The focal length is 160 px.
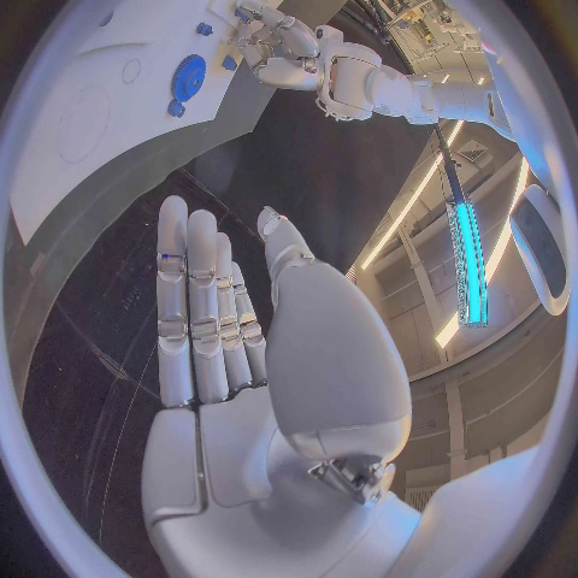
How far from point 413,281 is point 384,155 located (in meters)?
1.98

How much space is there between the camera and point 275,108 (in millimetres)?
713

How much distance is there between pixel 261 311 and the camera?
2.963ft

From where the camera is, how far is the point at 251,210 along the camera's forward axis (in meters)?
1.00

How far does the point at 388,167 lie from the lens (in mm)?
1017

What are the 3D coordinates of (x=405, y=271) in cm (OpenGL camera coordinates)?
(214.0, 23.6, -240.7)

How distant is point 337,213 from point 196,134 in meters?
1.08

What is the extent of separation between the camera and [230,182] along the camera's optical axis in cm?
88.4

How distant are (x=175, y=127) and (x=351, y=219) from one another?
1257 millimetres

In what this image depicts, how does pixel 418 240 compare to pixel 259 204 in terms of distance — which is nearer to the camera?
pixel 259 204

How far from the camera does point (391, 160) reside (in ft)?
3.25

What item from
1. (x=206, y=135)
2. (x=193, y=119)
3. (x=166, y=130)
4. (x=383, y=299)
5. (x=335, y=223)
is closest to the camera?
(x=166, y=130)

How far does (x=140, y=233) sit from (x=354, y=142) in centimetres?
136.9

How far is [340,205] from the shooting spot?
1.12 m

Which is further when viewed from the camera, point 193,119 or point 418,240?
point 418,240

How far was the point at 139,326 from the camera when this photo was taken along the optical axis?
529mm

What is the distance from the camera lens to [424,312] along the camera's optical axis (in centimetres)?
197.2

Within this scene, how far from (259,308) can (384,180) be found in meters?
1.25

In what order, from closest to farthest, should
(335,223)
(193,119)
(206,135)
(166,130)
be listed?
(166,130), (193,119), (206,135), (335,223)

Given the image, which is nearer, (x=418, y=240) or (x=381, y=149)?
(x=381, y=149)

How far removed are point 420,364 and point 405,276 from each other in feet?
4.05

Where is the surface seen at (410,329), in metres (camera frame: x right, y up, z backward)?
(1.945, -0.508, -2.045)

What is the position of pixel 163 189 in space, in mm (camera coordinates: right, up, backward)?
(-652, 427, -678)
